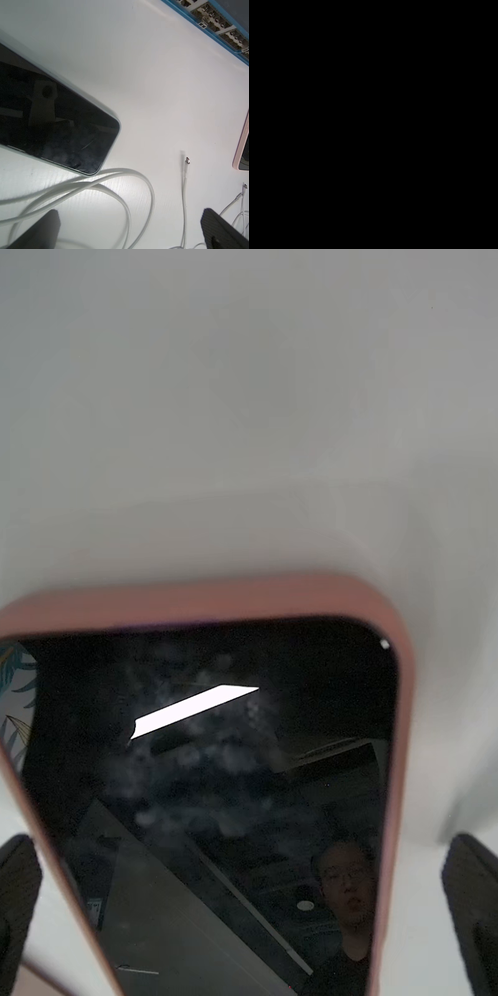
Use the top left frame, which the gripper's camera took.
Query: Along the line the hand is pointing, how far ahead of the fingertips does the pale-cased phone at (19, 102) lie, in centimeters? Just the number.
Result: 6.3
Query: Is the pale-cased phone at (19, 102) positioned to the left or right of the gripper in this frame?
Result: left
